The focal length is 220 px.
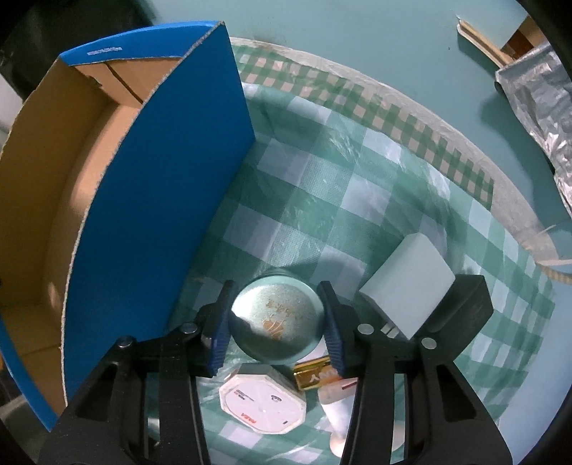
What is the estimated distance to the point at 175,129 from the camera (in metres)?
0.072

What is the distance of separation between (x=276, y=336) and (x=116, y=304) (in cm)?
7.6

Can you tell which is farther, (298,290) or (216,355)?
(298,290)

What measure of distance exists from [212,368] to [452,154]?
73.6 cm

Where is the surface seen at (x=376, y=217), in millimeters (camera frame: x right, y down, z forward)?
(68, -11, 157)

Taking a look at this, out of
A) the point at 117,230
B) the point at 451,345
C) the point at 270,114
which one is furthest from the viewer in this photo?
the point at 270,114

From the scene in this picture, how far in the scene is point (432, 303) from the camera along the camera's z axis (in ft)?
0.401

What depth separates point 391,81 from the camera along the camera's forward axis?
17.74 inches

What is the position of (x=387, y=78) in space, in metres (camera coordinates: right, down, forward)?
(0.283, -0.418, 0.448)

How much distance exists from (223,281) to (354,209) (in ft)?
0.361

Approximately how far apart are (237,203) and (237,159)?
1.26 inches

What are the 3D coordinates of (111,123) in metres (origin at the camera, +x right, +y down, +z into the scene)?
(-0.196, -0.125, 0.170)

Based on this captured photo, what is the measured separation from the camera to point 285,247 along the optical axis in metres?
0.155

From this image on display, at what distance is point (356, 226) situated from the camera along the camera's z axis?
0.513ft

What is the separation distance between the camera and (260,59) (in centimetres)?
53.7

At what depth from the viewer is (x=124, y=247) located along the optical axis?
71mm

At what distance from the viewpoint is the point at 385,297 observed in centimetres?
12.3

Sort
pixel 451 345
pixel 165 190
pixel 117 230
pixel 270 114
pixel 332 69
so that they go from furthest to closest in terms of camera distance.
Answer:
1. pixel 332 69
2. pixel 270 114
3. pixel 451 345
4. pixel 165 190
5. pixel 117 230

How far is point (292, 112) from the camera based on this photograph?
165 mm

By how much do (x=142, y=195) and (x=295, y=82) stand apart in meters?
0.623

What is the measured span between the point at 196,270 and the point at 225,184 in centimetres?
6.7

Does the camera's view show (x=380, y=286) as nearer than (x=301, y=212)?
Yes

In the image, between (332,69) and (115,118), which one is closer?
(115,118)
